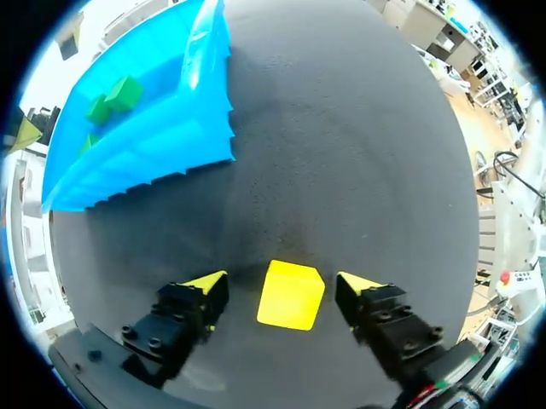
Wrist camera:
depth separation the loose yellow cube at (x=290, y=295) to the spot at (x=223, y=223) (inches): 1.3
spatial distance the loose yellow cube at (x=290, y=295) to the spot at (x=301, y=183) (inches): 2.7
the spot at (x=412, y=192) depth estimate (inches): 4.5
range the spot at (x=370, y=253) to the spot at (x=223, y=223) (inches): 4.1
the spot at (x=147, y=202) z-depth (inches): 4.6
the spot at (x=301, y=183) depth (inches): 4.6
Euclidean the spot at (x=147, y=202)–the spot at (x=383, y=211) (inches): 7.2
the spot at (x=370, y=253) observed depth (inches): 4.4
